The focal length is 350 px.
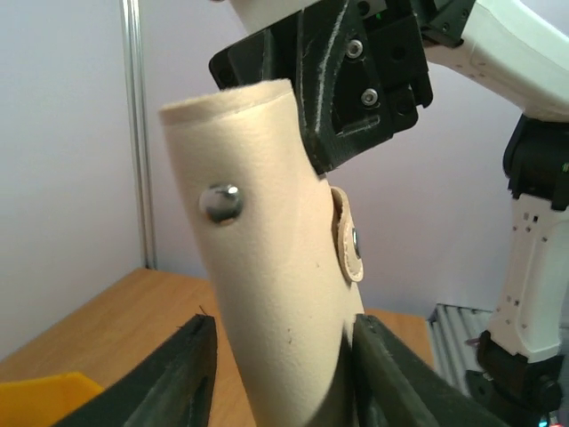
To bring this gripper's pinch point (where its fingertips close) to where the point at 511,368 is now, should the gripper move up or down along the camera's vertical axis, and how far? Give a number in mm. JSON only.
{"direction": "down", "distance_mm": 159}

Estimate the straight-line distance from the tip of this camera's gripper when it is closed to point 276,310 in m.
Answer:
0.03

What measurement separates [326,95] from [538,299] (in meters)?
0.41

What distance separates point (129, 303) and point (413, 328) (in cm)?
59.7

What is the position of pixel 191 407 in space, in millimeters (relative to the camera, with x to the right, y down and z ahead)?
(-22, 47, 83)

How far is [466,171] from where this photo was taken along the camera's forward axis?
684 mm

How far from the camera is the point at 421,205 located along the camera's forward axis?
724 millimetres

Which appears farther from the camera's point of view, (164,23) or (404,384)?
(164,23)

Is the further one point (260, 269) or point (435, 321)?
point (435, 321)

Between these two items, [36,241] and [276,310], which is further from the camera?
[36,241]

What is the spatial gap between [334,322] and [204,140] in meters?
0.05

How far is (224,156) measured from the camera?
0.06 metres

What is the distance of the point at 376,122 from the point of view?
0.497 ft

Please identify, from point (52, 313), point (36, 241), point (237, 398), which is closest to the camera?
point (237, 398)

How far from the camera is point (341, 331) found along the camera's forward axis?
8.9 centimetres

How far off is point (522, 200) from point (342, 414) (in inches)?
15.27

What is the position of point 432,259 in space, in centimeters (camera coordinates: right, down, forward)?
(32.8, 10.5, 75.3)

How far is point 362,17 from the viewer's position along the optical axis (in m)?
0.16

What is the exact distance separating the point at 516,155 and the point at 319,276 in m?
0.39

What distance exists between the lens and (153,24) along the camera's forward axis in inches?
29.52

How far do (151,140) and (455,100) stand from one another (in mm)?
669

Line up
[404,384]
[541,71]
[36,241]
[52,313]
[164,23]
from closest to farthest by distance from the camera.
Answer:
[404,384], [541,71], [36,241], [52,313], [164,23]

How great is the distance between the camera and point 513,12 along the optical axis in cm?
25.7

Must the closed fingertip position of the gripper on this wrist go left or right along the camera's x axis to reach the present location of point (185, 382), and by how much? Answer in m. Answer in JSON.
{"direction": "left", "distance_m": 0.021}

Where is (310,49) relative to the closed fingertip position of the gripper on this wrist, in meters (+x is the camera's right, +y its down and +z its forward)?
(0.010, -0.091, 0.028)

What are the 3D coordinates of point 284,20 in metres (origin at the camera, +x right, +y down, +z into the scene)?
(0.001, -0.083, 0.151)

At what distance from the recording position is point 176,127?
0.06 meters
